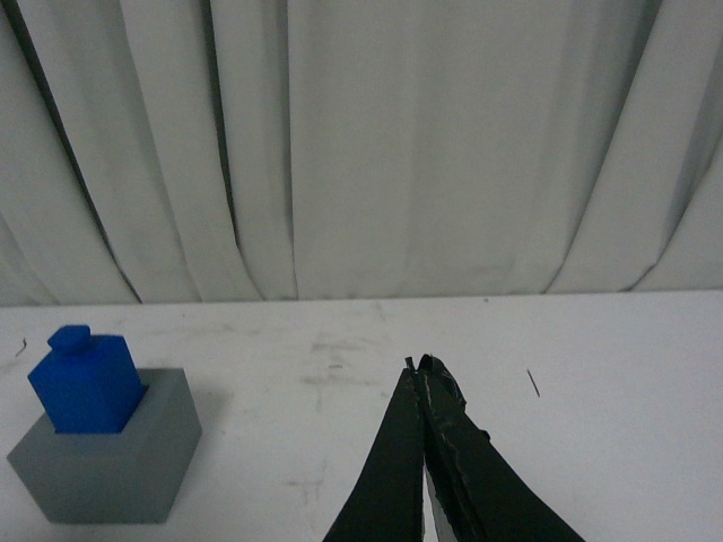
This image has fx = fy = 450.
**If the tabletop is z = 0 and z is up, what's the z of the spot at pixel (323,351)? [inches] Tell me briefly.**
It's 0.0 inches up.

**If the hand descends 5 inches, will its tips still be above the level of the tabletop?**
Yes.

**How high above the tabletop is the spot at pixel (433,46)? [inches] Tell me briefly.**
Its height is 12.2 inches.

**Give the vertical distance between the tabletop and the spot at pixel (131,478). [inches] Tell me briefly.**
Its height is 2.3 inches.

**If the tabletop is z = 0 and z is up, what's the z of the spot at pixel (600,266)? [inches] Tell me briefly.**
It's 2.1 inches up.

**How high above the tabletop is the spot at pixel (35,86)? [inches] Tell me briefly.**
Its height is 11.1 inches.

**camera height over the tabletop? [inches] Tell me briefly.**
The camera is at 13.3 inches.

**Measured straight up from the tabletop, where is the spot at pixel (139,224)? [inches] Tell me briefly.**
Its height is 5.0 inches.

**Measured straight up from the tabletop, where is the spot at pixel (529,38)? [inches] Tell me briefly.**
Its height is 12.5 inches.

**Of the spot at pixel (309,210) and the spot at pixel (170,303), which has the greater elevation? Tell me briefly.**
It's the spot at pixel (309,210).

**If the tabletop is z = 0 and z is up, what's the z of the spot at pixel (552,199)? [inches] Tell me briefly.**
It's 6.0 inches up.

